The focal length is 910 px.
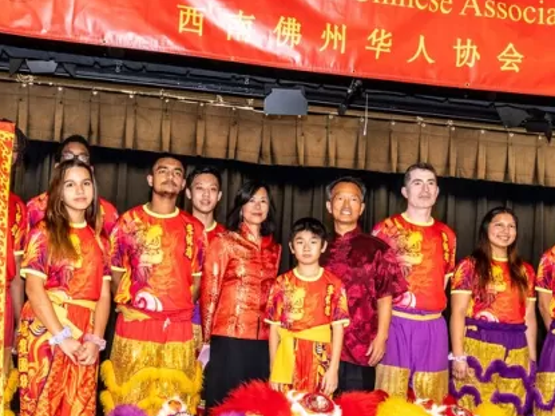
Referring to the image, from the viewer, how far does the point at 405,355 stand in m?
4.52

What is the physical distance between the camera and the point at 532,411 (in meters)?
4.72

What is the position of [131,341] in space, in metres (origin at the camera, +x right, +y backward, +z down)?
(-0.68, -4.27, 0.63)

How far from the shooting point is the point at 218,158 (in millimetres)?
7306

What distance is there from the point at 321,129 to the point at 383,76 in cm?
333

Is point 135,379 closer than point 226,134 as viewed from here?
Yes

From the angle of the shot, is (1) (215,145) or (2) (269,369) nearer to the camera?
(2) (269,369)

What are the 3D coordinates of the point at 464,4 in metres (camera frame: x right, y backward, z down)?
(0.85, -4.13, -0.92)

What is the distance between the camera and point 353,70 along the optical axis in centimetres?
403

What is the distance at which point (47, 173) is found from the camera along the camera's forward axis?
7.81 m

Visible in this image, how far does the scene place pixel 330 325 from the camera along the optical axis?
167 inches

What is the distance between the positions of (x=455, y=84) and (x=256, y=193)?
1278 millimetres

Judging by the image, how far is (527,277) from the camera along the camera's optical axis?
16.1 feet

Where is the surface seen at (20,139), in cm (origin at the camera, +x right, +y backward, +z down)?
(-129, -467, -34)

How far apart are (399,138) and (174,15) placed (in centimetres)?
388

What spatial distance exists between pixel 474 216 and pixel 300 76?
3.15m

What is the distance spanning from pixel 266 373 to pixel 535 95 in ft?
6.67

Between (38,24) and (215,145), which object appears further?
(215,145)

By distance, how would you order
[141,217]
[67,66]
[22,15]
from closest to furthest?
1. [22,15]
2. [141,217]
3. [67,66]

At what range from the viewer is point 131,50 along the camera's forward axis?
3.95 m

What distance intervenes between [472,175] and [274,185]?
1.73m

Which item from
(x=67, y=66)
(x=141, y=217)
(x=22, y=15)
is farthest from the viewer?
(x=67, y=66)

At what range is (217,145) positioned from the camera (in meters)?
7.21
